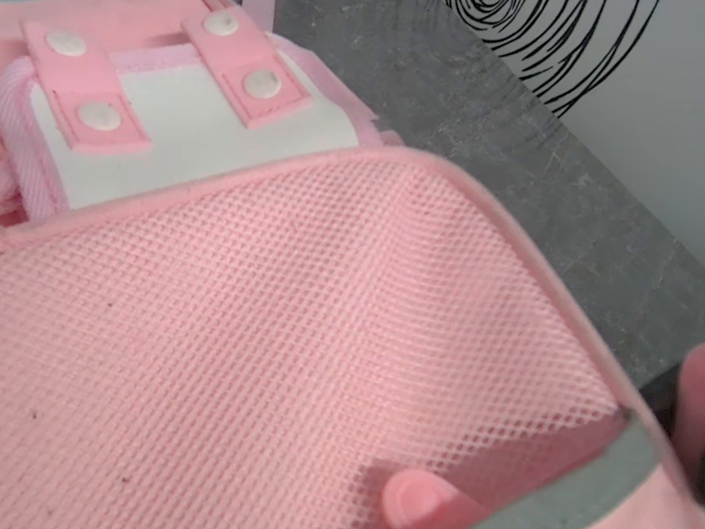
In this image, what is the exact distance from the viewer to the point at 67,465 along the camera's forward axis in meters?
0.094

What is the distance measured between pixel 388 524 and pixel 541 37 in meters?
0.628

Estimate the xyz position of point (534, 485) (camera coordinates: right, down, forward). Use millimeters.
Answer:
(36, 43, 121)

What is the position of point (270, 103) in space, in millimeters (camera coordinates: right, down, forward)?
(-30, -51, 197)

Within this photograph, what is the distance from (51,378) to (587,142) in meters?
0.630

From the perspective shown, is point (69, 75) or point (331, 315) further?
point (69, 75)

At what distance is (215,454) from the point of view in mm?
105

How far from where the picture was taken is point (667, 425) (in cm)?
13.5

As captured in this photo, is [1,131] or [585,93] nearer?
[1,131]

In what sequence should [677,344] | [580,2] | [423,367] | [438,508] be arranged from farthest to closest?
[580,2] > [677,344] > [423,367] > [438,508]

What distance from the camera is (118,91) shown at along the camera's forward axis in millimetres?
177

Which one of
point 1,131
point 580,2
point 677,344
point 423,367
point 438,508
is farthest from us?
point 580,2

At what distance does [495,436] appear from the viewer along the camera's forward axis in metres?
0.128

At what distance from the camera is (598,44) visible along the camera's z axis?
62.4 centimetres

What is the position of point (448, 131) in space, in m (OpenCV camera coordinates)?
(0.069, -0.095, 0.483)

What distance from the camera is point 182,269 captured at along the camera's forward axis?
12.5 centimetres

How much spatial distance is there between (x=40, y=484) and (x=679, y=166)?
630 millimetres

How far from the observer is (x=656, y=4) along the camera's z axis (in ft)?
1.938

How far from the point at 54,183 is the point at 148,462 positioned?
0.270ft

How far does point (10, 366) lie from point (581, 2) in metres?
0.643

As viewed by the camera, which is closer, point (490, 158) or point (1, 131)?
point (1, 131)

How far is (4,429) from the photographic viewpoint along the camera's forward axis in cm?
9.4

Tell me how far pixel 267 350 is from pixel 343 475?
0.096ft
